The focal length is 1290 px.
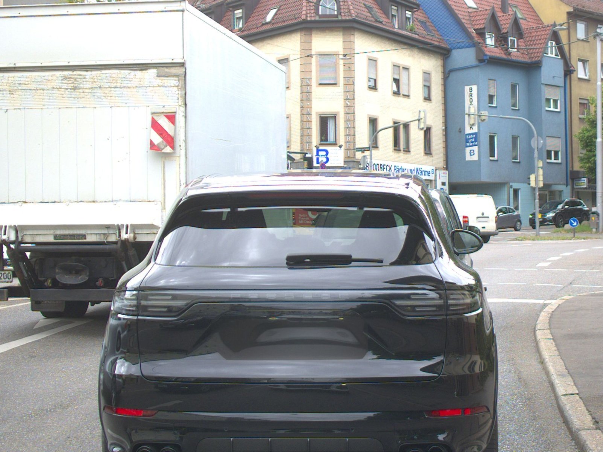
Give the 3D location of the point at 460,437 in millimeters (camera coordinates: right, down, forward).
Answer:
(714, 943, 5784)

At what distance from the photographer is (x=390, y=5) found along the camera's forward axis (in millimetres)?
73291

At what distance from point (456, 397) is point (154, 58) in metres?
8.38

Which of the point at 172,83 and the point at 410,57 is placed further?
the point at 410,57

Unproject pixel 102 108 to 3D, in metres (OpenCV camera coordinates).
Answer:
(-2.08, -1.21, 13.49)

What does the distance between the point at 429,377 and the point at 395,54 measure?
221 feet

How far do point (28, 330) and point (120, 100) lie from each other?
295 cm

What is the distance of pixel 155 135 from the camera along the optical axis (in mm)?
13394

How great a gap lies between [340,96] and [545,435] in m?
61.4

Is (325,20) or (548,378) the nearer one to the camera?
(548,378)

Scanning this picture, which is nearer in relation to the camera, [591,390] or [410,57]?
[591,390]

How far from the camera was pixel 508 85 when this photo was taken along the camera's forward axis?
3103 inches

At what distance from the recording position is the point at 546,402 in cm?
934

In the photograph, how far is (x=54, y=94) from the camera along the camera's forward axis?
13.6 meters

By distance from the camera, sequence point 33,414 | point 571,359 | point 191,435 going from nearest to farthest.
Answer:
1. point 191,435
2. point 33,414
3. point 571,359

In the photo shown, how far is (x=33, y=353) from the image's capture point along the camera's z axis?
40.5 ft

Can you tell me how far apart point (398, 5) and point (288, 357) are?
6878 centimetres

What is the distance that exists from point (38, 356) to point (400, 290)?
7.15m

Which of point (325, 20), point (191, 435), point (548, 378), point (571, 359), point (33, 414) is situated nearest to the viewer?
point (191, 435)

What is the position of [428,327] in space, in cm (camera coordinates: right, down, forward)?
(57, 45, 580)

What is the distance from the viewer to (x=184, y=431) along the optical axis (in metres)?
5.73

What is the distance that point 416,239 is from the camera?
6.05 m

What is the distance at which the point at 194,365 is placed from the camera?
582cm
